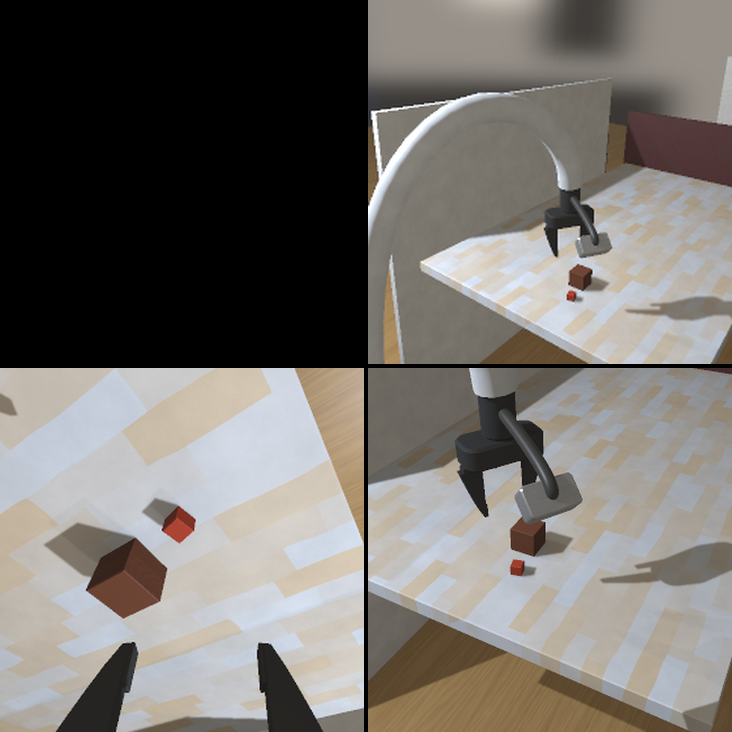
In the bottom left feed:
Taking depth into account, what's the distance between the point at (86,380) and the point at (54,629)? approx. 26.8 cm
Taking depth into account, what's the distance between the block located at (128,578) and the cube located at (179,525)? approx. 5.7 cm
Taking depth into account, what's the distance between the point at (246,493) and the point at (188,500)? approx. 4.6 cm
